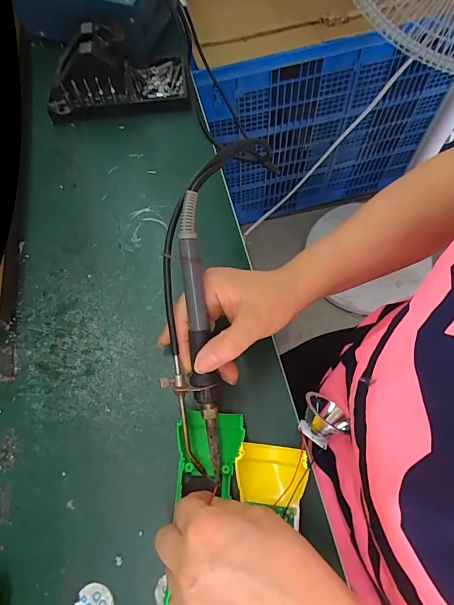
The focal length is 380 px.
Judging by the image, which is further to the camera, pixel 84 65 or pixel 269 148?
pixel 269 148

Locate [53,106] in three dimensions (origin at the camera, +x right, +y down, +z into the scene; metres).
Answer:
(-0.197, -0.222, 0.437)

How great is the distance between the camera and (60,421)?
0.320 m

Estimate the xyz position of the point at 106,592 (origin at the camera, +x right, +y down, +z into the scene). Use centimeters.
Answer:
(-8.6, 20.8, 27.6)

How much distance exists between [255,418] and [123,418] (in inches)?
4.34

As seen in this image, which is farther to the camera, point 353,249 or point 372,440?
point 353,249

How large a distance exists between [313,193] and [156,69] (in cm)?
79.9

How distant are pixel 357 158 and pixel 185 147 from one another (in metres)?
0.815

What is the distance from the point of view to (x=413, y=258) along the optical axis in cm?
33.9

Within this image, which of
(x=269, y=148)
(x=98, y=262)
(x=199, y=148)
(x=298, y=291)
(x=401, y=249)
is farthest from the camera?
(x=269, y=148)

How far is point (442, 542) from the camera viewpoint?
6.80 inches

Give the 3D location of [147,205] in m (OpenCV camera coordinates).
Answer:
(-0.084, -0.101, 0.403)

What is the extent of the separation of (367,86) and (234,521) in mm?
942

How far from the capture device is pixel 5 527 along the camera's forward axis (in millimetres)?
291

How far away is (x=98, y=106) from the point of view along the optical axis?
439 mm

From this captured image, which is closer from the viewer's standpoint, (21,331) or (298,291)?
(298,291)

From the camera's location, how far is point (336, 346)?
0.492m

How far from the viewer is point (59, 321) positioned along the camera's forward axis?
355mm

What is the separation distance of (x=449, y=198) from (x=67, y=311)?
34.4 cm

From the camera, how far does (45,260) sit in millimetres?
380

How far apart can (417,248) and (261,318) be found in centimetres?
16.6

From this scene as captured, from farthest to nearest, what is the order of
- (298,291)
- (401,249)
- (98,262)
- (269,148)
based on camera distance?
(269,148) → (98,262) → (401,249) → (298,291)

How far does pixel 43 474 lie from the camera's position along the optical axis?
1.000 ft
